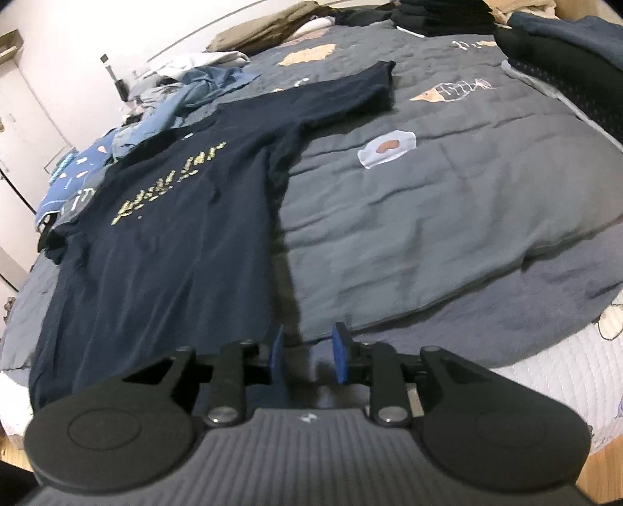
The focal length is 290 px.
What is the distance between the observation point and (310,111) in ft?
1.236

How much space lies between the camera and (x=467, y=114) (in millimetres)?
271

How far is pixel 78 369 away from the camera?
0.811 feet

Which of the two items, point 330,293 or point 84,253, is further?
point 84,253

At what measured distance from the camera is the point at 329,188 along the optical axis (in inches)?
10.73

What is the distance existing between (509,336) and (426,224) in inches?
4.08

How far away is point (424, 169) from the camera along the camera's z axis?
9.37 inches

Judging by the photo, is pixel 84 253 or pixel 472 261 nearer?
pixel 472 261

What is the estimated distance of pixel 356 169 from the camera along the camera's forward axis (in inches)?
10.81

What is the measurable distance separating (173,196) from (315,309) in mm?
300

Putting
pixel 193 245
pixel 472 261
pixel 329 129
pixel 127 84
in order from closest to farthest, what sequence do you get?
pixel 472 261, pixel 193 245, pixel 329 129, pixel 127 84

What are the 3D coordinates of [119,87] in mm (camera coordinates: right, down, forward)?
(-1384, -1273, 1502)

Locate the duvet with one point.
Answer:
(428, 217)

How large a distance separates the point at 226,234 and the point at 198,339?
0.334 feet

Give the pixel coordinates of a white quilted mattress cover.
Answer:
(564, 373)

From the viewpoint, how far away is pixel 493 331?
16.1cm

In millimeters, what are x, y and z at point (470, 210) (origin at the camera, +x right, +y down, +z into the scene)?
(127, -40, 199)

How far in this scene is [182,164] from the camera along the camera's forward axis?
0.448 m

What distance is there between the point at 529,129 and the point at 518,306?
209mm
